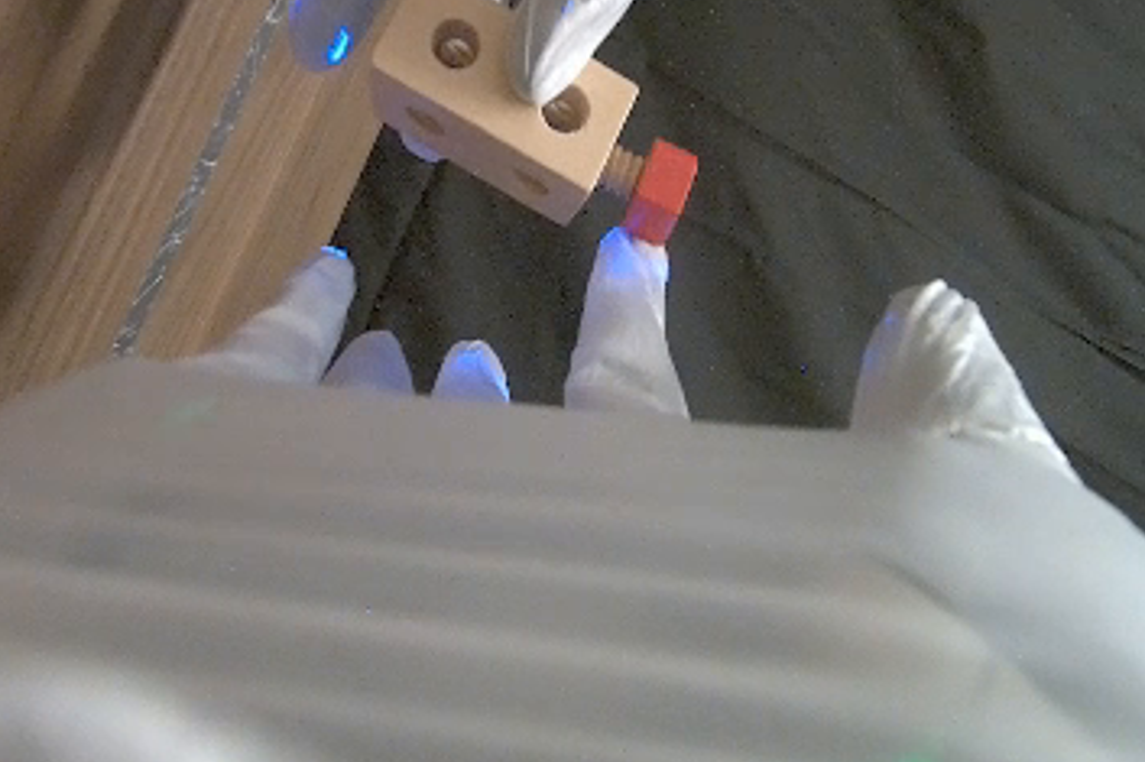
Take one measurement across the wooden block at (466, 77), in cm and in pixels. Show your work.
Actual size ≈ 5.8 cm
Opposite edges: (384, 27), (605, 162)
Size in pixels = √((605 - 384)² + (162 - 27)²) = 259 px
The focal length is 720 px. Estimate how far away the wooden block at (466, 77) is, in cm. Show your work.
Depth = focal length × actual size / size in pixels = 720 × 5.8 / 259 = 16.1 cm
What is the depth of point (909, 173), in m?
0.645
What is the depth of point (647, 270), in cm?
16.8
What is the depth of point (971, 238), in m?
0.649
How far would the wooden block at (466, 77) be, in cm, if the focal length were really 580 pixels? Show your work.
Depth = focal length × actual size / size in pixels = 580 × 5.8 / 259 = 13.0 cm
